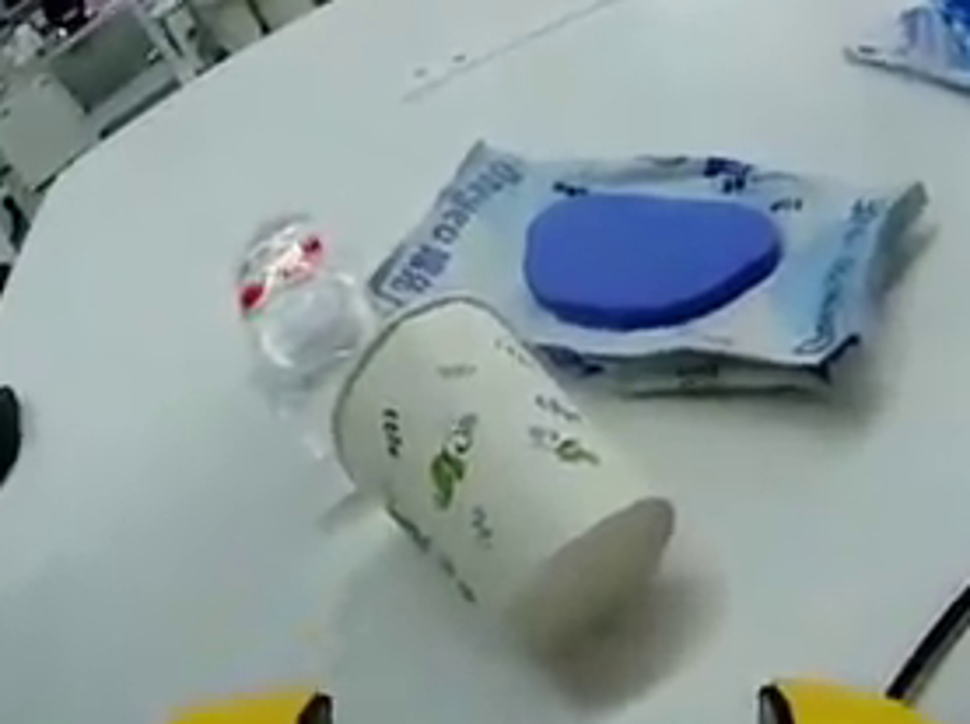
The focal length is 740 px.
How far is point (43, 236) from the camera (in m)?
0.714
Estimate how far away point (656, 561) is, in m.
0.196
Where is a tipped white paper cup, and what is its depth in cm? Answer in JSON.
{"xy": [495, 477], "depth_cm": 17.2}
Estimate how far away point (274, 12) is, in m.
2.446
